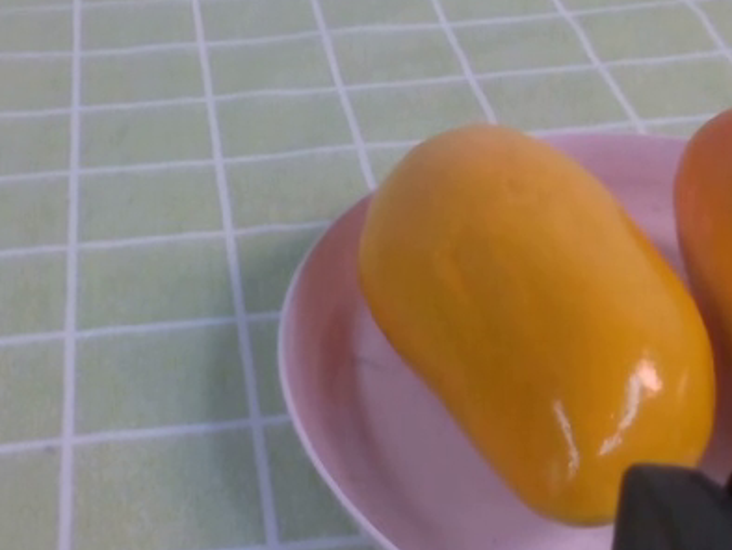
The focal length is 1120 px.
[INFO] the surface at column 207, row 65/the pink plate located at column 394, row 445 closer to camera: The pink plate located at column 394, row 445
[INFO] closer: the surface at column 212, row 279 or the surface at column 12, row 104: The surface at column 212, row 279
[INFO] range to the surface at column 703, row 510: 100mm
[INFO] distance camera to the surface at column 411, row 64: 422mm
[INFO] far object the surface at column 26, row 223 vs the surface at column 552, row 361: The surface at column 26, row 223
